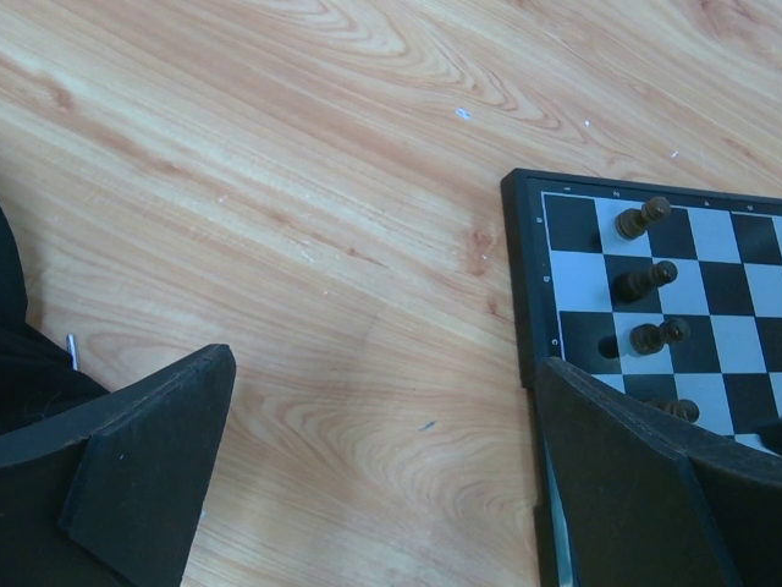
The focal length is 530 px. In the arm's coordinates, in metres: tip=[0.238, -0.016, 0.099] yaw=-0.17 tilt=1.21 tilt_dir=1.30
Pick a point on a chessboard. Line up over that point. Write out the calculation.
Chessboard: at (763, 363)
Spot straight below the gripper: (328, 402)
Gap right in the image: about 0.235 m
Gap up in the image: about 0.031 m
Image right, in the arm's axes = (cos(yaw), sin(yaw)) = (cos(-0.17), sin(-0.17)) = (0.986, -0.169)
Image up, in the arm's axes = (-sin(yaw), cos(yaw)) = (0.169, 0.986)
Move = gap right * image right + gap up * image up = 0.235 * (0.986, -0.169) + 0.031 * (0.169, 0.986) = (0.237, -0.009) m
Target = tip + move = (0.238, -0.016) + (0.237, -0.009) = (0.475, -0.025) m
Distance to move = sqrt(0.237^2 + (-0.009)^2) = 0.237 m
Already lined up (within 0.02 m)? 0.237 >= 0.02, so no
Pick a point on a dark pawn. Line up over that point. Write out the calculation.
Dark pawn: at (633, 220)
Spot straight below the gripper: (328, 402)
Gap right in the image: about 0.149 m
Gap up in the image: about 0.099 m
Image right, in the arm's axes = (cos(yaw), sin(yaw)) = (cos(-0.17), sin(-0.17)) = (0.986, -0.169)
Image up, in the arm's axes = (-sin(yaw), cos(yaw)) = (0.169, 0.986)
Move = gap right * image right + gap up * image up = 0.149 * (0.986, -0.169) + 0.099 * (0.169, 0.986) = (0.164, 0.072) m
Target = tip + move = (0.238, -0.016) + (0.164, 0.072) = (0.402, 0.056) m
Distance to move = sqrt(0.164^2 + 0.072^2) = 0.179 m
Already lined up (within 0.02 m)? 0.179 >= 0.02, so no
